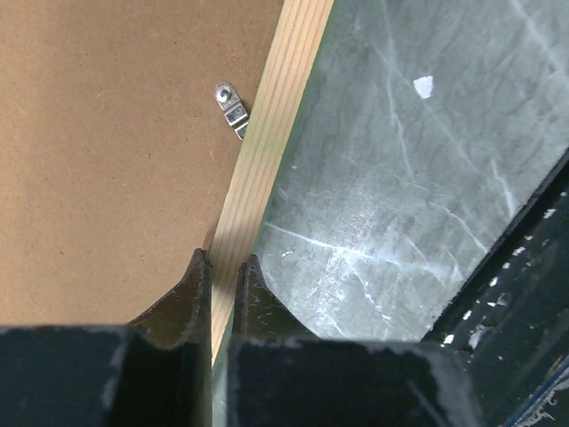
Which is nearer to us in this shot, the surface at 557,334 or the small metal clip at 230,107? The small metal clip at 230,107
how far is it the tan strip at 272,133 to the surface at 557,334 19.2 cm
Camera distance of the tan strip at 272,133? 13.6 cm
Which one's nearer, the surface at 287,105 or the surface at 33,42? The surface at 287,105
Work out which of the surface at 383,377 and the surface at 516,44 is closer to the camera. The surface at 383,377
